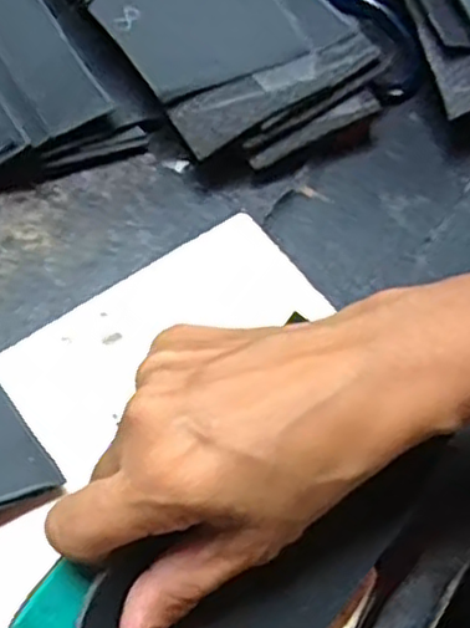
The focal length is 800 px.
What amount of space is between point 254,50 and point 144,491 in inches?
9.46

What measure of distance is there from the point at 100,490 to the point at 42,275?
0.16 m

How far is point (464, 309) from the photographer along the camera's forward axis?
10.53 inches

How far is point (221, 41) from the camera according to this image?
0.40 meters

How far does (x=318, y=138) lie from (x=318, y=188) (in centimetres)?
2.3

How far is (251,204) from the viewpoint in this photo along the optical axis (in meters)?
0.40

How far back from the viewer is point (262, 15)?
400 millimetres

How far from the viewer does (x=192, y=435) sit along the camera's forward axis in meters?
0.24

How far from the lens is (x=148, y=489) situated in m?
0.23

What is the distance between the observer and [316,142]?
0.40 metres

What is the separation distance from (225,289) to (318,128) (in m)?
0.10

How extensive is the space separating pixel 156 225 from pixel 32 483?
0.496ft

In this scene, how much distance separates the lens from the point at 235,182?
0.40 metres

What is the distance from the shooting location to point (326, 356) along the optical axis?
0.26 meters

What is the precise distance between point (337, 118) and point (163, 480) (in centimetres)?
23.2

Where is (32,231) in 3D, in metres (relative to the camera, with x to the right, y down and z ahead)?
(-0.097, -0.039, 0.382)

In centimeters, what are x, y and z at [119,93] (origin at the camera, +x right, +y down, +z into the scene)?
(-5.7, -10.5, 40.0)

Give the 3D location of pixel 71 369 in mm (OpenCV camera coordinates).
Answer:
(-67, 23, 324)
